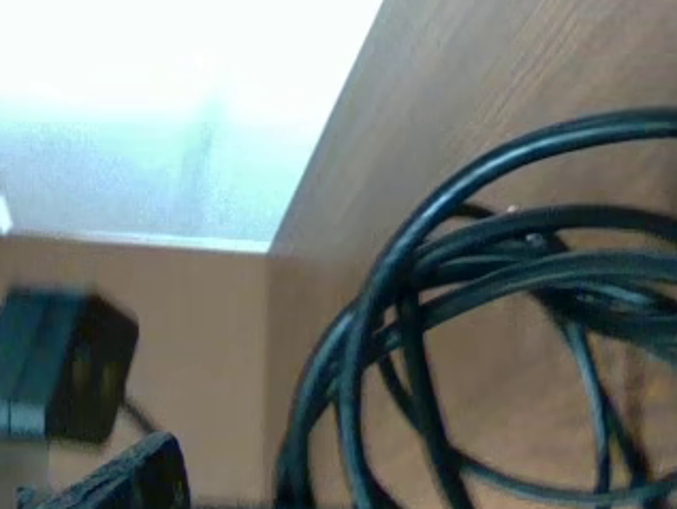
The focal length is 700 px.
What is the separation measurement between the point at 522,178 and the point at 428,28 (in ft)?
0.66

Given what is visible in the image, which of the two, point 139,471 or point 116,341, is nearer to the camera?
point 139,471

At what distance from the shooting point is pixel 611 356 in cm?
25.9

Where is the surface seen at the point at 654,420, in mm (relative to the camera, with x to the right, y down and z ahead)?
(111, 58, 232)

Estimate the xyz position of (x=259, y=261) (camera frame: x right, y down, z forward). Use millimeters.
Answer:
(-116, 10, 1089)

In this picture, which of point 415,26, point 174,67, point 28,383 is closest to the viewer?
point 28,383

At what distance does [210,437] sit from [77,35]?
54.0cm

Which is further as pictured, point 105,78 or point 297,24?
point 105,78

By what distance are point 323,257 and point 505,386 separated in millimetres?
413

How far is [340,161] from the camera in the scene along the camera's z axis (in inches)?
27.89

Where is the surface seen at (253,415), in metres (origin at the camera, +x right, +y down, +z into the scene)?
(-0.113, 0.222, 0.994)

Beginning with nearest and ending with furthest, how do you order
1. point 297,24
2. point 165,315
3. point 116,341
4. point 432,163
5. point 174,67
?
point 116,341
point 432,163
point 297,24
point 174,67
point 165,315

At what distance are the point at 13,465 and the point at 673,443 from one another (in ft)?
0.69

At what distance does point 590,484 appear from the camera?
265mm

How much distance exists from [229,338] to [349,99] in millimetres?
456

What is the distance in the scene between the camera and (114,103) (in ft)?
2.58

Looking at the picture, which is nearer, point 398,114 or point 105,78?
point 398,114

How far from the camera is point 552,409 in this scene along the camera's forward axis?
0.30 metres

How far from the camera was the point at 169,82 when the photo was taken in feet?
2.47

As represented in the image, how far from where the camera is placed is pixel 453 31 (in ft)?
1.46

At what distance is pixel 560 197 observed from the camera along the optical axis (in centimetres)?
30.5

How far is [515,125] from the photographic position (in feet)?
1.16

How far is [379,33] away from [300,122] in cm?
20.8
